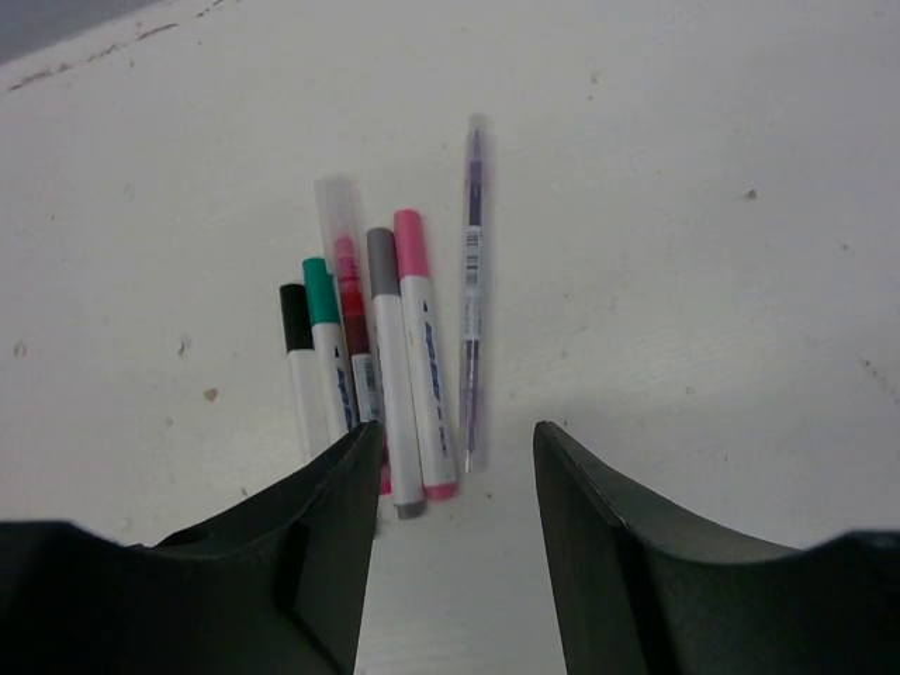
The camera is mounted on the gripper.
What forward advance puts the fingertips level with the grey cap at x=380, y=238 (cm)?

10.7 centimeters

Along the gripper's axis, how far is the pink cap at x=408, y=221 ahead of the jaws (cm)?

11.2 centimeters

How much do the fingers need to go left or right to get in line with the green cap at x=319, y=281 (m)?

0.060 meters left

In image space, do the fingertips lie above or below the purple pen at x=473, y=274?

Below

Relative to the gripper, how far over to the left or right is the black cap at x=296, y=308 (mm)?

71 millimeters left

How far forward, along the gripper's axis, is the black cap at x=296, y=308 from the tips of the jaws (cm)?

8.4 centimeters

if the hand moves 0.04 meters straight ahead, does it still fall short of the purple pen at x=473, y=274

Yes

